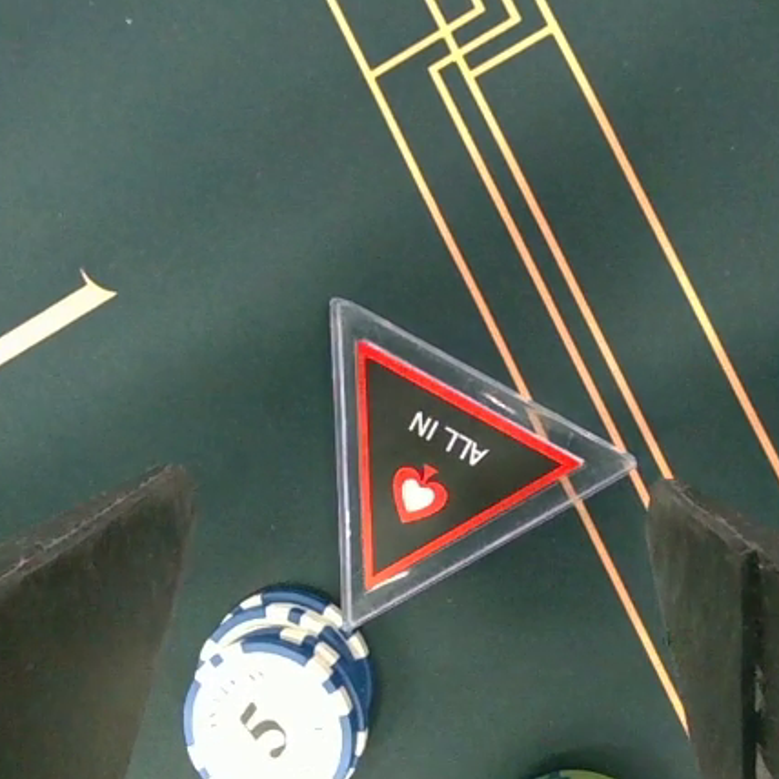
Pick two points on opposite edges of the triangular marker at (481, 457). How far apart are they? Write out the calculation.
Physical size ~ 6.3 cm
Edge pixels: (336, 463), (624, 452)
Size in the image = sqrt((624 - 336)**2 + (463 - 452)**2) = 288 px
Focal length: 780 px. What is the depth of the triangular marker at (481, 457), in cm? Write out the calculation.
Distance from the camera = focal length * physical size / size in the image = 780 * 6.3 / 288 = 17.1 cm
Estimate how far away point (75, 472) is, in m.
0.192
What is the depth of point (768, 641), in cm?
9.0
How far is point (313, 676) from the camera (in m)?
0.167
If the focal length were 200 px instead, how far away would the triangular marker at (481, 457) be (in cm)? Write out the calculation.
Distance from the camera = focal length * physical size / size in the image = 200 * 6.3 / 288 = 4.4 cm
